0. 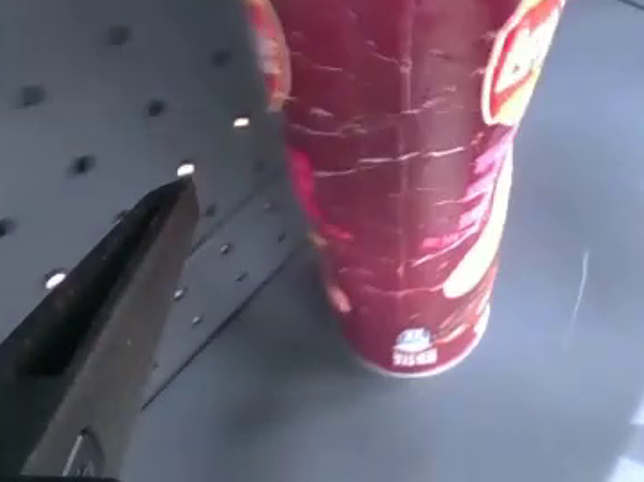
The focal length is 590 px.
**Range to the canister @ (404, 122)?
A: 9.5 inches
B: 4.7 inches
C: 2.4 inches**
B

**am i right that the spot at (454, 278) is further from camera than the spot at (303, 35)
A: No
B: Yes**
B

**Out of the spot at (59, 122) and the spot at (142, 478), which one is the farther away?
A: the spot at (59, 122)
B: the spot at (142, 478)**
B

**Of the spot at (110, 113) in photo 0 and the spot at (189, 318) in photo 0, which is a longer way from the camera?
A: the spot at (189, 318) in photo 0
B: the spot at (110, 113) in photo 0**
A

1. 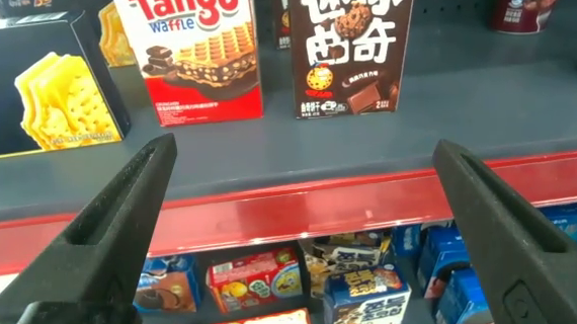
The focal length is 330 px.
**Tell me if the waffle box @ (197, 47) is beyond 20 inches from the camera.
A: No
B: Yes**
A

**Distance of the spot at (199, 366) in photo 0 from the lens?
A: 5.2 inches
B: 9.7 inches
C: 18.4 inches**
B

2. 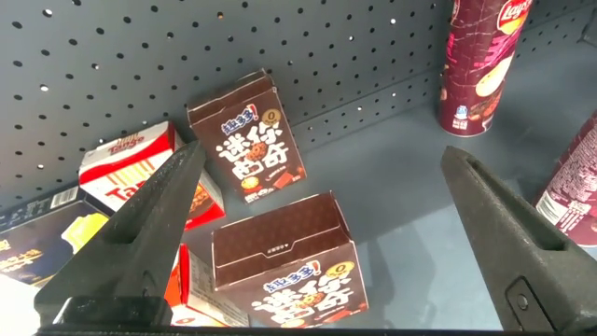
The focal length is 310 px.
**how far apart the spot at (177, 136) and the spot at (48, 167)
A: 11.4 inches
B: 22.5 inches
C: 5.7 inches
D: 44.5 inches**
C

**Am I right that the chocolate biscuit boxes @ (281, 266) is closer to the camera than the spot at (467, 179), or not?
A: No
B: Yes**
A

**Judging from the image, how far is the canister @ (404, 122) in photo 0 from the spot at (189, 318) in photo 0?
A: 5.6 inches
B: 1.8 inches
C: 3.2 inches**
A

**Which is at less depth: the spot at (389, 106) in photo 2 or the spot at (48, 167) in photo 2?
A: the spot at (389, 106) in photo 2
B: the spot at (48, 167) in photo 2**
B

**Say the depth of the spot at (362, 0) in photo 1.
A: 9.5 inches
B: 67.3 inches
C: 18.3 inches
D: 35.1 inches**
A

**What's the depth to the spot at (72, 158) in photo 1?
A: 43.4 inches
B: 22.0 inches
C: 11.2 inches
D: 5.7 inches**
C

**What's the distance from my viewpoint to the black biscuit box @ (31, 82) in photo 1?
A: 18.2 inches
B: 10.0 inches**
B

